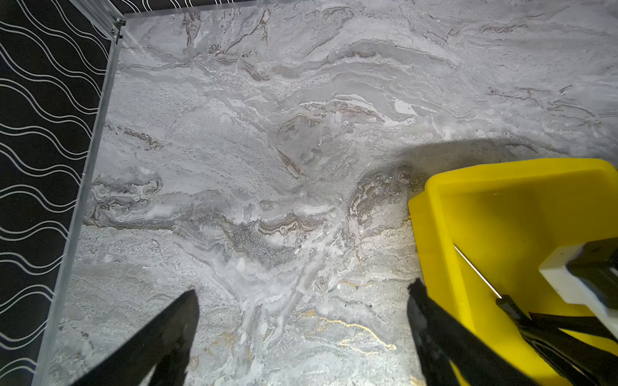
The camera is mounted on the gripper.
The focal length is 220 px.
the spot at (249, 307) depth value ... 26.9cm
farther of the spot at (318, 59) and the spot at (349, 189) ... the spot at (318, 59)
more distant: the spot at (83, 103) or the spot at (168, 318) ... the spot at (83, 103)
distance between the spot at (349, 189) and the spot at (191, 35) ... 38.7cm
